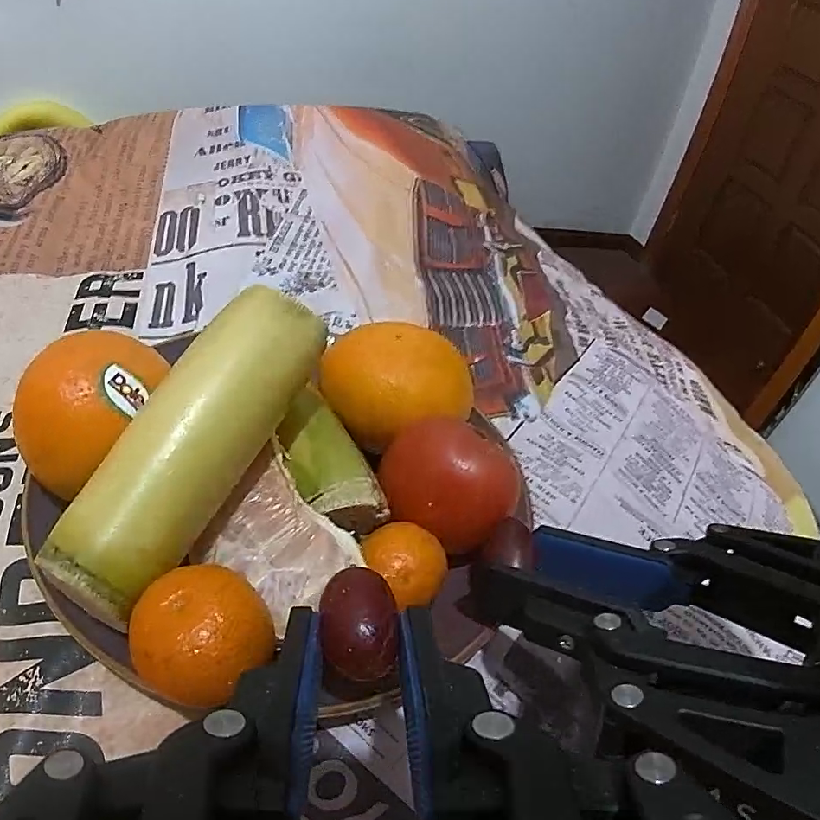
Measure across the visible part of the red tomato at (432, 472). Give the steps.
Actual size: about 4.5 cm
Edge pixels: (391, 444), (502, 520)
Size in the image = sqrt((502 - 391)^2 + (520 - 444)^2) = 135 px
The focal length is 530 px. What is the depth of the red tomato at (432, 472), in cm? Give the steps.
Depth = focal length * actual size / size in the image = 530 * 4.5 / 135 = 17.7 cm
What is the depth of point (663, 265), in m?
1.77
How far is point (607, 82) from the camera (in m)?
1.22
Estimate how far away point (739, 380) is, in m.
1.50
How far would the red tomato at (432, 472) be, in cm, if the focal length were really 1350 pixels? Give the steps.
Depth = focal length * actual size / size in the image = 1350 * 4.5 / 135 = 45.0 cm
